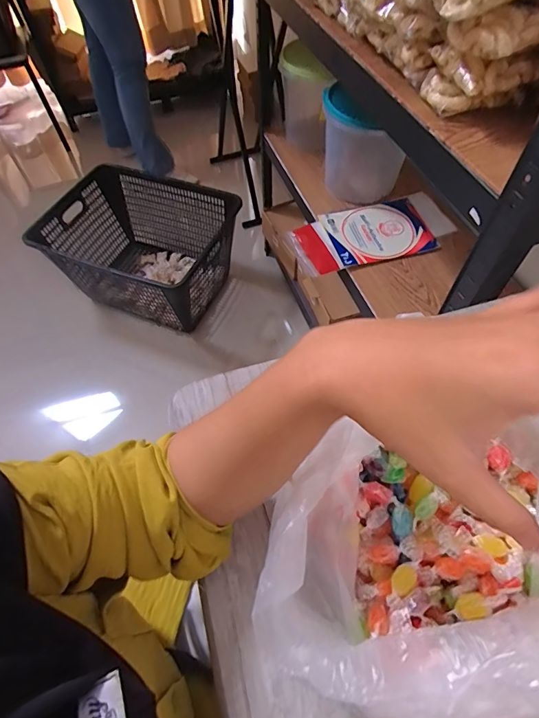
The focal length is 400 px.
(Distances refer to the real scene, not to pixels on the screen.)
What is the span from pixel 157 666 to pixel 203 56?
107.30 inches

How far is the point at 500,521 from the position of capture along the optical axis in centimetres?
16.3

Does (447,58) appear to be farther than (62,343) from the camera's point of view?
No

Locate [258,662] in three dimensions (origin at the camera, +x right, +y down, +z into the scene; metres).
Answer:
(-0.008, 0.212, 0.286)

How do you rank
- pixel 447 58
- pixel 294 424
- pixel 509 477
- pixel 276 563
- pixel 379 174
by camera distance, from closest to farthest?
pixel 294 424 → pixel 276 563 → pixel 509 477 → pixel 447 58 → pixel 379 174

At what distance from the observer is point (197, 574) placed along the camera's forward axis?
0.291 metres

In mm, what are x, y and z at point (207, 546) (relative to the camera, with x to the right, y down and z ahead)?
(-44, 133, 288)

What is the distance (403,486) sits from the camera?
0.312m

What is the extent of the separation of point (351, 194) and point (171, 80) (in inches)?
73.04

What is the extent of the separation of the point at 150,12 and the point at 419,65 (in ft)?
8.011

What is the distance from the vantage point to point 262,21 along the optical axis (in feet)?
3.137

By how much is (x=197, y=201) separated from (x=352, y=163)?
611 mm

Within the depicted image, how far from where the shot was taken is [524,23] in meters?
0.405

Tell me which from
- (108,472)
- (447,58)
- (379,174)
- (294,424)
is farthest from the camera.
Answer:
(379,174)

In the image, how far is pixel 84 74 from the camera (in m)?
1.858

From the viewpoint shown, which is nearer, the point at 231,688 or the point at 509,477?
the point at 231,688

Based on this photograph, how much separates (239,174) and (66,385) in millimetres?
1544

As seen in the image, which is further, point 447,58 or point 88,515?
point 447,58

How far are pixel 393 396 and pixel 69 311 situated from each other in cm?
197.2

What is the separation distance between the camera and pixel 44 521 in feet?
0.713

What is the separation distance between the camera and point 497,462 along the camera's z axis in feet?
1.009

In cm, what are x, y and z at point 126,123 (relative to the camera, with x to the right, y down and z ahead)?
(-69.7, -114.5, 188.5)

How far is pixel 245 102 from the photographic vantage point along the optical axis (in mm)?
2081
